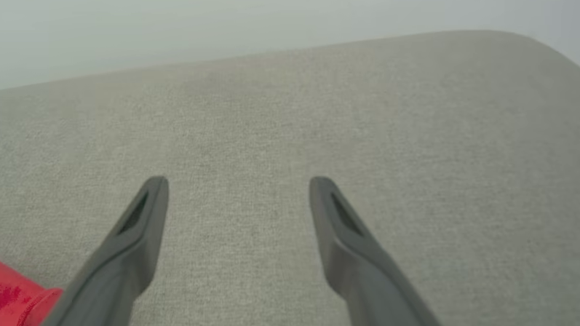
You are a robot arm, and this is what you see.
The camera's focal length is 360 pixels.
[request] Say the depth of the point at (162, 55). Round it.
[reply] 25 in
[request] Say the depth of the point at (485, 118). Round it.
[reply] 13 in
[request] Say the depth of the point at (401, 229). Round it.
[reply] 10 in
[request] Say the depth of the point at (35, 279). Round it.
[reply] 9 in
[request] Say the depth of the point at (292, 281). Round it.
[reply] 9 in
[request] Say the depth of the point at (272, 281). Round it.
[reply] 9 in
